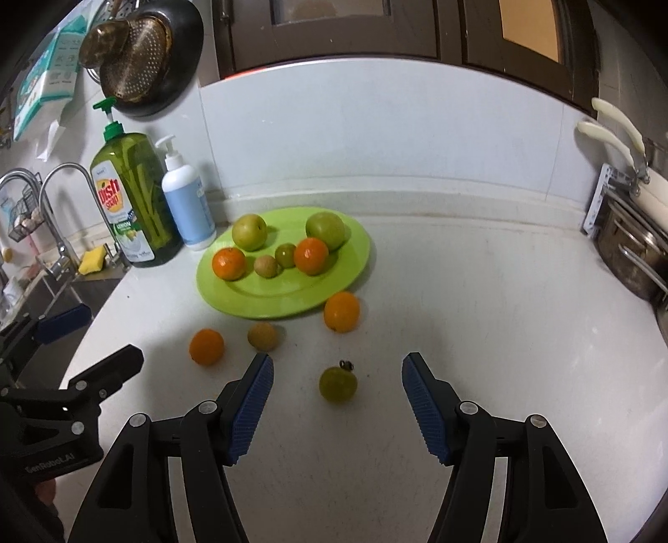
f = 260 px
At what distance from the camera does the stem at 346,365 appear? Roughly 18.9 cm from the viewpoint.
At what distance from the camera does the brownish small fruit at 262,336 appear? Roughly 21.7 cm from the viewpoint.
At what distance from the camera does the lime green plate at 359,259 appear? Roughly 28.6 cm from the viewpoint.
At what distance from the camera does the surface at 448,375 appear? Roughly 19.6 cm from the viewpoint.
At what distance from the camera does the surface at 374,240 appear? Roughly 34.6 cm from the viewpoint.
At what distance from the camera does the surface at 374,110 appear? Roughly 29.5 cm from the viewpoint.
